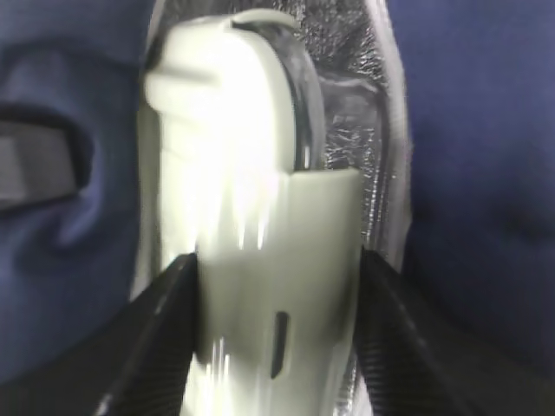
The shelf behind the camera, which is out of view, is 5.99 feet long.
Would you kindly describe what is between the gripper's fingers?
A smooth, pale yellow-green object is between the gripper's fingers.

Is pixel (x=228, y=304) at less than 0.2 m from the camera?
Yep

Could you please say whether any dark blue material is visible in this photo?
Yes, it is.

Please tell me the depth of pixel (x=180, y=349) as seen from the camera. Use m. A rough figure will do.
0.10 m

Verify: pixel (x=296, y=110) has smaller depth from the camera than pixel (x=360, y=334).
Yep

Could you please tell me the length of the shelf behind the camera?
The shelf behind the camera is 5.99 feet long.

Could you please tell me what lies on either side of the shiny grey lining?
Dark blue fabric lies on both sides of the shiny grey lining.

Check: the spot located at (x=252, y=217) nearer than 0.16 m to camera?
Yep

